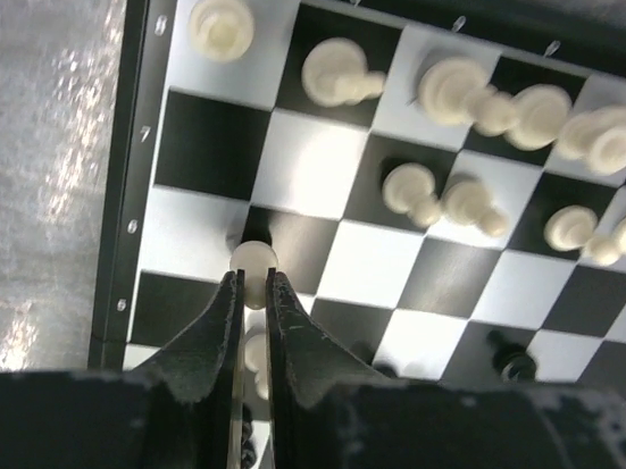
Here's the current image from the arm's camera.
- Range to pixel <593, 140>? [cm] No need to be exact. Answer in JSON.
- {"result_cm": 13}
- What's the z-distance of pixel <445, 316> from the camera? [cm] No need to be exact. Answer in JSON.
- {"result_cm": 20}
- Which sits in front relative to the camera, pixel <539, 326> or pixel <606, 100>? Answer in JSON.
- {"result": "pixel <606, 100>"}
- Less than 9 cm from the camera: is that where pixel <544, 193> is? Answer in JSON.
- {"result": false}
- Camera-to-pixel <382, 332> range? [cm] No need to be exact. Answer in JSON.
- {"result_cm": 19}
- What's the distance to pixel <444, 239> from the camera position? [cm] No need to be exact. Answer in JSON.
- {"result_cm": 18}
